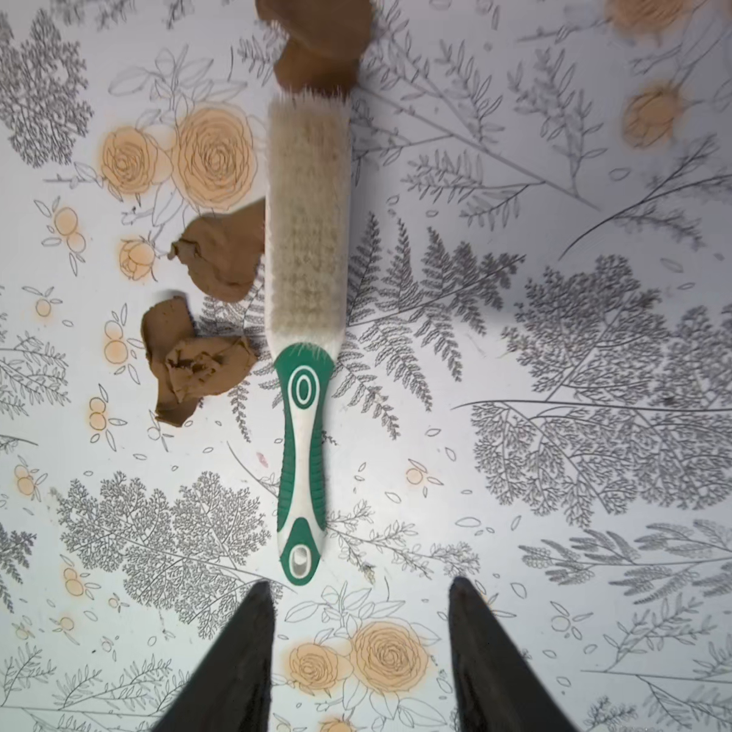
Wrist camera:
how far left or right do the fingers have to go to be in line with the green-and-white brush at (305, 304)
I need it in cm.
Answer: 2.2 centimeters to the left
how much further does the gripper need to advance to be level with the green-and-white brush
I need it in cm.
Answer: 9.7 centimeters
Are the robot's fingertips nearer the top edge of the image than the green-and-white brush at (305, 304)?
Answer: no
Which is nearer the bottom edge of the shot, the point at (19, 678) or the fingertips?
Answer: the point at (19, 678)
